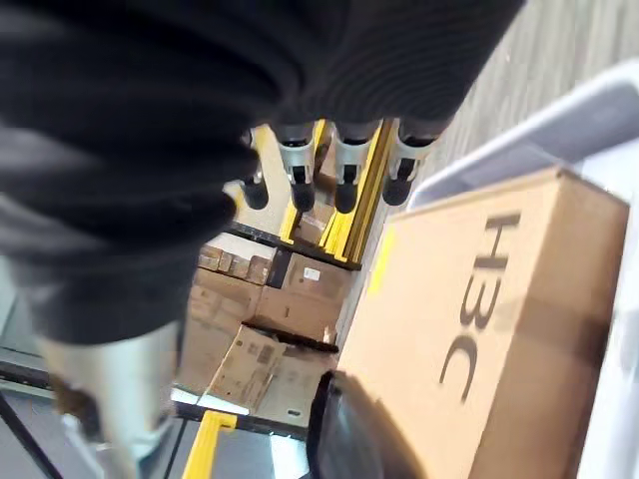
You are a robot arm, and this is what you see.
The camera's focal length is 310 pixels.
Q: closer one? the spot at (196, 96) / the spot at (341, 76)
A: The spot at (196, 96).
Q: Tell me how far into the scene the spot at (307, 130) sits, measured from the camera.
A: 13.0 centimetres.
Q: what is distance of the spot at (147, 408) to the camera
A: 11.0 centimetres.
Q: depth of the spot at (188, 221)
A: 6.8 centimetres.
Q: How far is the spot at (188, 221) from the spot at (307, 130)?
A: 8.0 centimetres.
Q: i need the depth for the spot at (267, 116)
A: 6.8 centimetres.
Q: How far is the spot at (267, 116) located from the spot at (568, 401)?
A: 32.4 centimetres.
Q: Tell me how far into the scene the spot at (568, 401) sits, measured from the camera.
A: 25.3 centimetres.
